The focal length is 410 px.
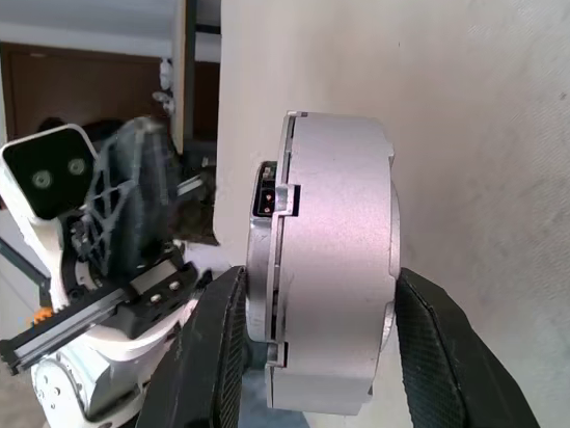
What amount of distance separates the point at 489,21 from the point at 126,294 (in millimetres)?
158

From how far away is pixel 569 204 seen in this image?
0.115 meters

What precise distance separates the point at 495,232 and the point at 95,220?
0.444 ft

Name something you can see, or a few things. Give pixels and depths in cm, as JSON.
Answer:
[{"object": "housing", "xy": [334, 260], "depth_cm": 8.6}]

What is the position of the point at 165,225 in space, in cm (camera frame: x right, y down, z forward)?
(-4.1, 0.4, 13.9)

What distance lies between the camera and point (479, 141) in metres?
0.143

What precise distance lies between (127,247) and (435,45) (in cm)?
13.9

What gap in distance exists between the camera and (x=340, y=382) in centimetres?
9.2

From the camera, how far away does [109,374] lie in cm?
19.9

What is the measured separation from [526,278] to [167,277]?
0.406ft

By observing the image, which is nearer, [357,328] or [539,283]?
[357,328]

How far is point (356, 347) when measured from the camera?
3.45 inches

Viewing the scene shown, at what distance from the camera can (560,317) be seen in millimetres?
117

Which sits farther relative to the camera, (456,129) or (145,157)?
(456,129)

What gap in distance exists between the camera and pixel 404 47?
7.18 inches

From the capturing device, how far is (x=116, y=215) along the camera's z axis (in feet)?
0.413

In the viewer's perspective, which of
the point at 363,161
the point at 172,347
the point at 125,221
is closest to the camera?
the point at 172,347

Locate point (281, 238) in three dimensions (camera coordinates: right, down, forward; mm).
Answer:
(-1, 5, 86)
